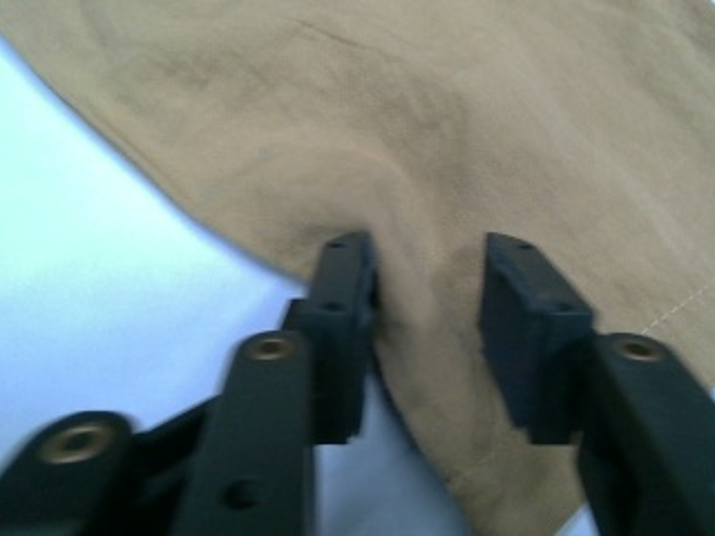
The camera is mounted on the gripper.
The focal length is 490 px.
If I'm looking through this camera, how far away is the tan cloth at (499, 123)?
11.4 cm
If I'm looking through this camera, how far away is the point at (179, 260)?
11.4 cm
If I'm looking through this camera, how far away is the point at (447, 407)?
9.3 cm
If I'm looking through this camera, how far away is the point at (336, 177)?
10.7 cm
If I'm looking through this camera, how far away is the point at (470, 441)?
9.1 cm
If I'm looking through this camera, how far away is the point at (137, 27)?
12.4 cm
